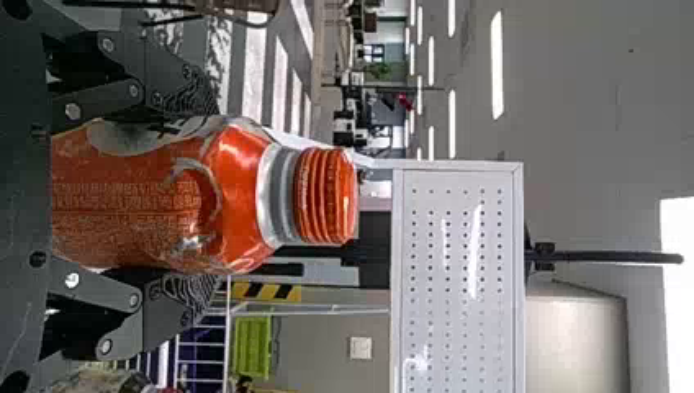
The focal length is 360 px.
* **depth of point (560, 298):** 2.09 m
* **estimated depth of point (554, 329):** 2.07 m
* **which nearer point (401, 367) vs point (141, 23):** point (401, 367)
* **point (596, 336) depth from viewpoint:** 2.05 m
